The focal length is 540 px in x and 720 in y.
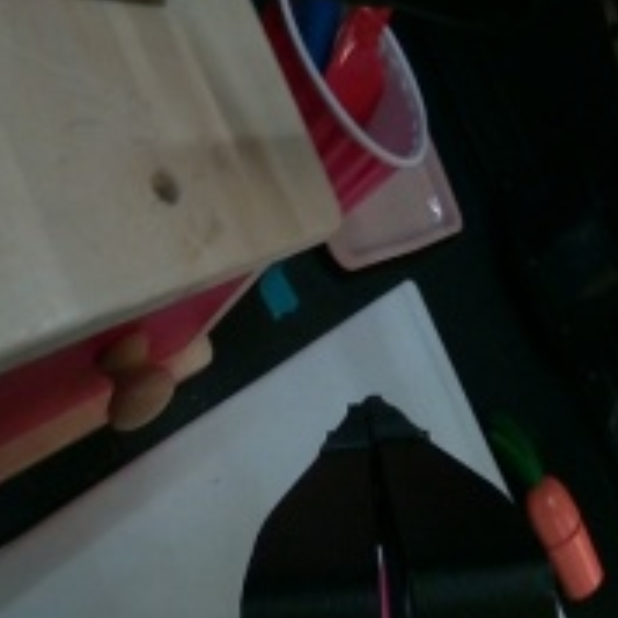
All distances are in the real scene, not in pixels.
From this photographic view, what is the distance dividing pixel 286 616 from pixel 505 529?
3.5 centimetres

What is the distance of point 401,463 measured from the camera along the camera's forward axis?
0.352 feet

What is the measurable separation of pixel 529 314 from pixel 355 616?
0.567 m

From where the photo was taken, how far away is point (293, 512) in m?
0.091

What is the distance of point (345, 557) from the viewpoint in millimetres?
79

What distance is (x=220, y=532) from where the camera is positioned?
0.246 meters

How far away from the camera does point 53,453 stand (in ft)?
0.700

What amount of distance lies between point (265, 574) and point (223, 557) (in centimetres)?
17.7

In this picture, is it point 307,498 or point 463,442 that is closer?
point 307,498

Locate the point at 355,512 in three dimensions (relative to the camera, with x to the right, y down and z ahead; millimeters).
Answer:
(8, 25, 88)

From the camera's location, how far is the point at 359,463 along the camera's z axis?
0.111 m

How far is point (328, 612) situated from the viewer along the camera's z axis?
0.071 metres

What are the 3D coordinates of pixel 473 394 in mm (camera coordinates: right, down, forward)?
(137, 53, 439)

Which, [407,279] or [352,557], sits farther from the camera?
[407,279]

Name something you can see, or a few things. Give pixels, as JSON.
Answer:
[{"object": "orange toy food", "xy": [560, 522]}]

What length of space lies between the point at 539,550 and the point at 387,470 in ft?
0.124

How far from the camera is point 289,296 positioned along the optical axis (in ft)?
1.102
